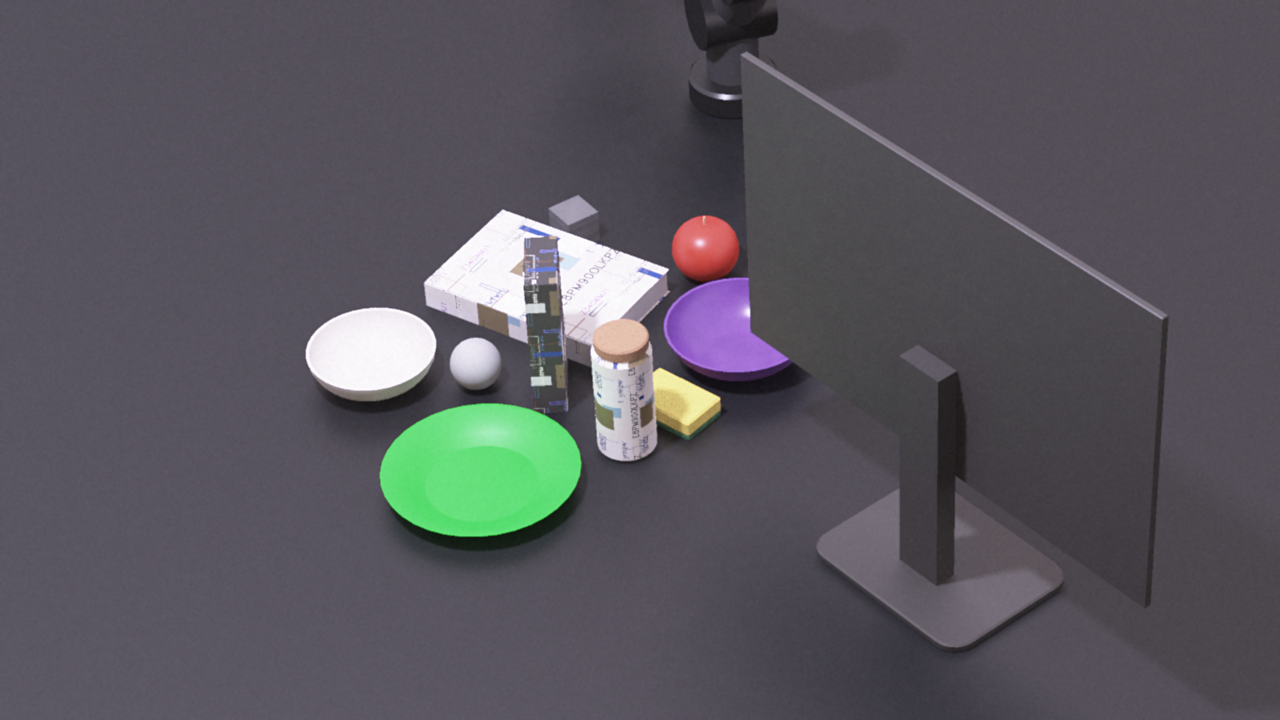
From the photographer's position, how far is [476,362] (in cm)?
376.9

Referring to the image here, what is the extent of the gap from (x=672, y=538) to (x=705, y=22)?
765 millimetres

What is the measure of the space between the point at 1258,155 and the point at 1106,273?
29.4 cm

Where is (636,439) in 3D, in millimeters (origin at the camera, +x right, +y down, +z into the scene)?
(-4, 85, 3677)

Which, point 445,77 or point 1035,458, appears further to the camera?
point 445,77

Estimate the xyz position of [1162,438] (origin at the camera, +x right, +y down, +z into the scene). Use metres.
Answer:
(0.558, 0.084, 3.689)

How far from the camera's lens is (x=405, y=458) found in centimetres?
369.8

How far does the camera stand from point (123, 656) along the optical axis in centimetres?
350.6

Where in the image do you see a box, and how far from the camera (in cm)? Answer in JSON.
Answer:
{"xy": [545, 324], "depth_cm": 369.0}

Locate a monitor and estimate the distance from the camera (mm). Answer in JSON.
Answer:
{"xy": [953, 368], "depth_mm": 3361}

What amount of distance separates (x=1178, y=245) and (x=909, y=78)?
0.46 m

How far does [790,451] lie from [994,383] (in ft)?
1.42

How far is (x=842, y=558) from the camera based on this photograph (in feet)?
11.66

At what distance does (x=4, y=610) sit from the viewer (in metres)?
3.57

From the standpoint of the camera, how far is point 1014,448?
3338 mm

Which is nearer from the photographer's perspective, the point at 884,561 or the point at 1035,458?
the point at 1035,458

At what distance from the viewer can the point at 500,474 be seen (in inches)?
145.24

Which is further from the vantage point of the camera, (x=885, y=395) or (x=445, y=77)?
(x=445, y=77)

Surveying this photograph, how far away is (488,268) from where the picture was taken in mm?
3922
